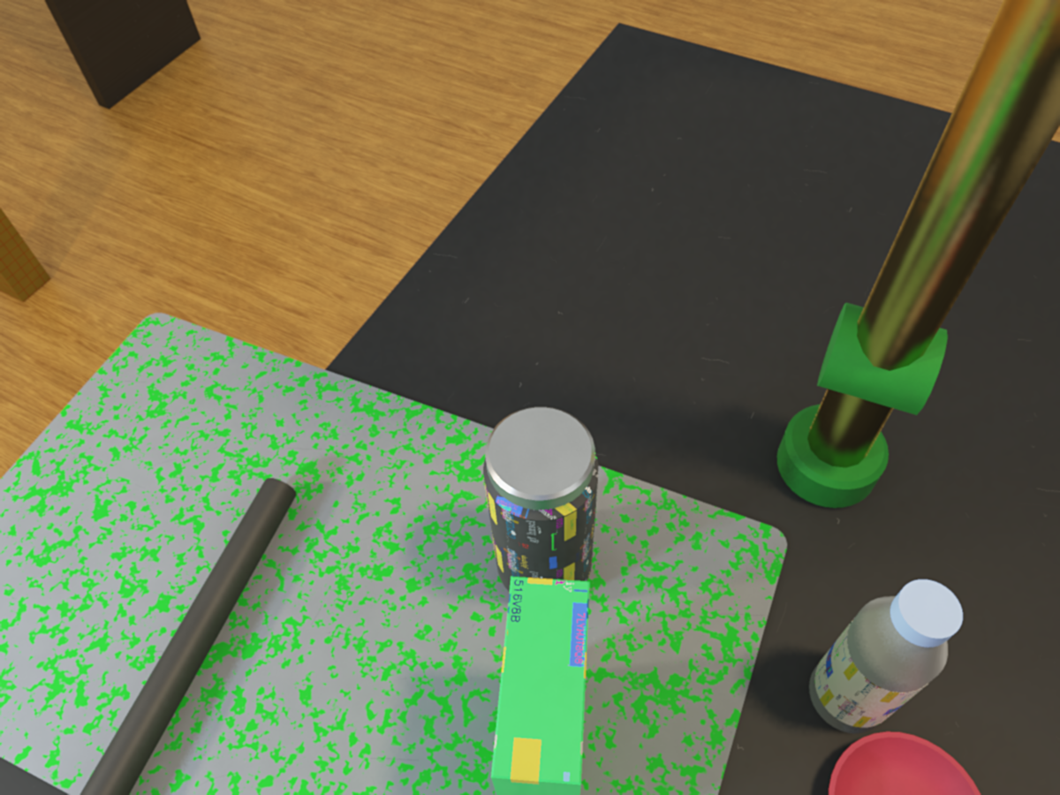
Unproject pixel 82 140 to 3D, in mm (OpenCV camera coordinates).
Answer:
(-1145, -659, 2164)

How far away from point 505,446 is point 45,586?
0.363 metres

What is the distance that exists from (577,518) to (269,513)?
0.786 ft

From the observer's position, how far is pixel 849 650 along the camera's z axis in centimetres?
46.3

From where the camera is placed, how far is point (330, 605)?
576 mm

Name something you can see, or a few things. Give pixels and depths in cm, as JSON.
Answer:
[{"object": "jar", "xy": [541, 495], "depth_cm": 44.8}]

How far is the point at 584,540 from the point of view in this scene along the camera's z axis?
0.510 m

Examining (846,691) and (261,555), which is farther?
(261,555)

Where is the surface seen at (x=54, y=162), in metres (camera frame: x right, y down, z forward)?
(-1.190, -0.587, 2.115)

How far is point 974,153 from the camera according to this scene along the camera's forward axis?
36.6 centimetres

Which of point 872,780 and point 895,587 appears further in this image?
point 895,587

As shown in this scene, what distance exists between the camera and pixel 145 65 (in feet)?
7.470

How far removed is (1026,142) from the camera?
35.3 cm

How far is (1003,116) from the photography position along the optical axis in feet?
1.135

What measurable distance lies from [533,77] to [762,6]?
72.7 centimetres

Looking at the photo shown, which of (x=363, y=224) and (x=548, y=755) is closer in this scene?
(x=548, y=755)

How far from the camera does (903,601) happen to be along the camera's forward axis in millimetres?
418

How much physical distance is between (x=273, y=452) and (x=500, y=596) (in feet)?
0.697
